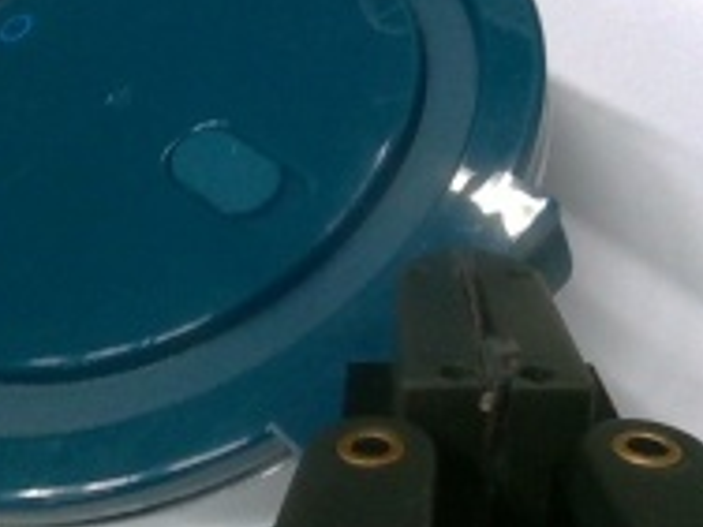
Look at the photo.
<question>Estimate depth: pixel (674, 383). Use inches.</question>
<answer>Pixel (674, 383) sits about 6.4 in away.</answer>
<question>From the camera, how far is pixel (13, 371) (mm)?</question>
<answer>I'd say 111 mm.</answer>
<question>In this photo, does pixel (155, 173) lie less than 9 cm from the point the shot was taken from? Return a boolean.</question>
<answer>false</answer>
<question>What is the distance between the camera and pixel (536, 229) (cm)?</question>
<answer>It's about 10.9 cm away.</answer>
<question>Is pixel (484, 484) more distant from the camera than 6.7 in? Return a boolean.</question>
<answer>false</answer>
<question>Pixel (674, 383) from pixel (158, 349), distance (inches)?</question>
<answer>About 4.2 in.</answer>
